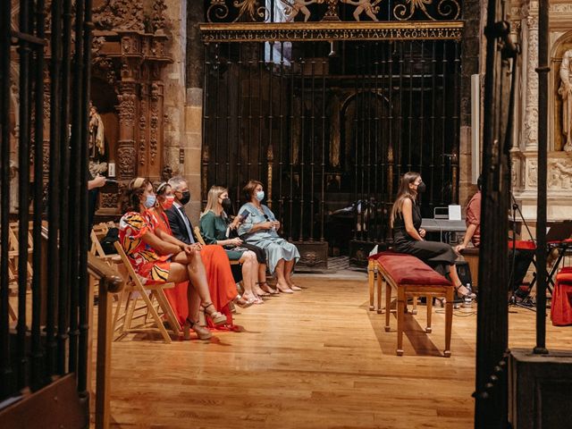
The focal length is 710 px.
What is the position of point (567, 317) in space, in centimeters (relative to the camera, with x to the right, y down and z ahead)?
(238, 87, 596)

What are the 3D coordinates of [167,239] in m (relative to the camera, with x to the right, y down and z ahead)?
(-0.93, 0.20, 5.52)

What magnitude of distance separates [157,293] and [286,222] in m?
7.28

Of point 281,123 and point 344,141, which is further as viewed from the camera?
point 344,141

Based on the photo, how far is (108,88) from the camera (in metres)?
10.1

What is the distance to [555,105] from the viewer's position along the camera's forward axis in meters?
8.70

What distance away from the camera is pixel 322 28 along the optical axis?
9688 millimetres

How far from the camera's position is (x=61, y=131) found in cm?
261

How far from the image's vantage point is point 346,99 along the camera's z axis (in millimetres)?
13445

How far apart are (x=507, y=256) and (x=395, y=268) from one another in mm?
2944

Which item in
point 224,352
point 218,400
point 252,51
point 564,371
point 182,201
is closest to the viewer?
point 564,371

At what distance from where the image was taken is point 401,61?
954 cm

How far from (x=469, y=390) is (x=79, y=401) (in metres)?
2.40

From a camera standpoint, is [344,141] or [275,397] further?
[344,141]

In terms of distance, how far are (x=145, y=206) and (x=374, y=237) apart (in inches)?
207

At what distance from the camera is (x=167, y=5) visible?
9.91 meters

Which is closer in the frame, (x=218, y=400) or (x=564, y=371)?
(x=564, y=371)

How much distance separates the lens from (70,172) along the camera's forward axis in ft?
8.85

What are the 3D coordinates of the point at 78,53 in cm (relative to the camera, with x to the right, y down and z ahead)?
(-79, -61, 269)

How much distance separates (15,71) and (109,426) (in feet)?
24.8

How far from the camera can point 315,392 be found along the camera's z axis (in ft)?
13.2

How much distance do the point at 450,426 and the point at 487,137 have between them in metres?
1.75

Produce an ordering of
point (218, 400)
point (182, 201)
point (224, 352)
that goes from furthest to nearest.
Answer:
point (182, 201) > point (224, 352) > point (218, 400)
